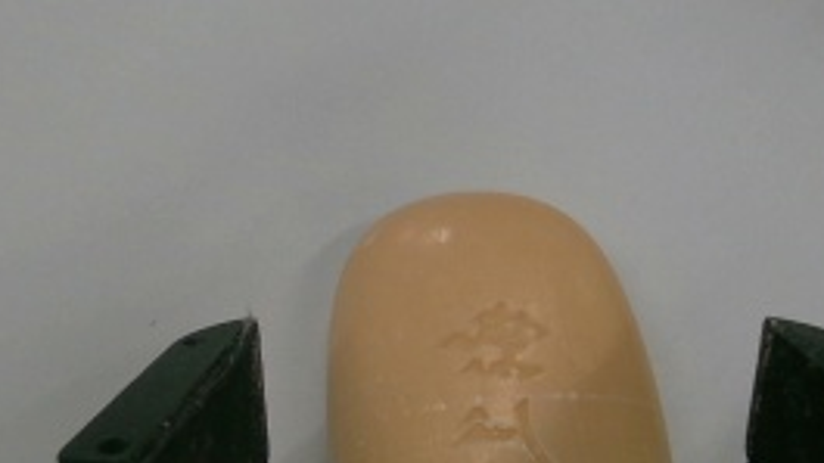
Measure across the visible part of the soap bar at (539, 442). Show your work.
Real size: about 5.5 cm
Edge pixels: (331, 442), (666, 442)
Size in the image = 666 - 331 = 335 px
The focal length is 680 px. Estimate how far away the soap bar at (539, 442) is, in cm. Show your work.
Distance from the camera = focal length * real size / size in the image = 680 * 5.5 / 335 = 11.2 cm
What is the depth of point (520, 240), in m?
0.123
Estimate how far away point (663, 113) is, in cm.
16.8
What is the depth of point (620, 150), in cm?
16.3
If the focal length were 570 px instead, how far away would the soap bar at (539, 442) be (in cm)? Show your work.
Distance from the camera = focal length * real size / size in the image = 570 * 5.5 / 335 = 9.4 cm
